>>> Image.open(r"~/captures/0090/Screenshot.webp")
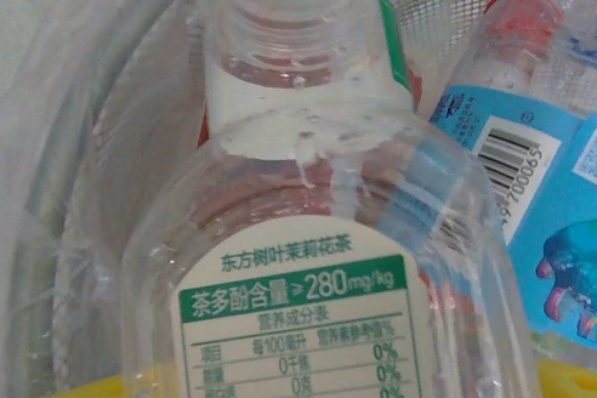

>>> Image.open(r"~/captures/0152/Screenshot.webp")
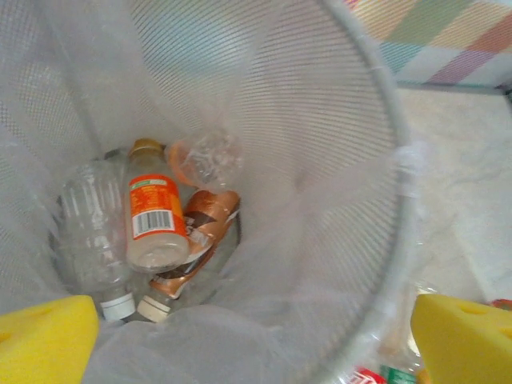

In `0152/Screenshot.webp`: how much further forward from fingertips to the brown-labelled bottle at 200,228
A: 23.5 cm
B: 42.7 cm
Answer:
A: 23.5 cm
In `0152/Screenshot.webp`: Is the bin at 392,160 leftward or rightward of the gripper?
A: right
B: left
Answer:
A: right
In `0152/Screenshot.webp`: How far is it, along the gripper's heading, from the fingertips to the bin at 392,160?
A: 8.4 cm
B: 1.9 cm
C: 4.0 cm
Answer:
A: 8.4 cm
